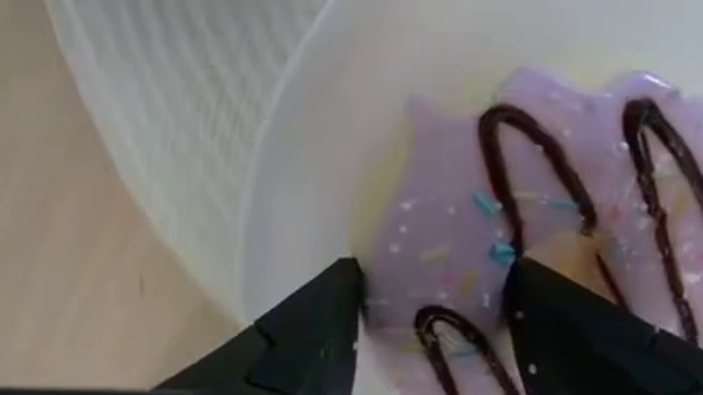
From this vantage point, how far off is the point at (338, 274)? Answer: 9.4 cm
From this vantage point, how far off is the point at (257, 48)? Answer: 13.9 cm
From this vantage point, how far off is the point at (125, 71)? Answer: 14.0 cm
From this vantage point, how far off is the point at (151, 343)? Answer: 15.4 cm
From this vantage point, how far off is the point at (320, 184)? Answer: 13.6 cm
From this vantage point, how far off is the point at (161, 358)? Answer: 15.4 cm
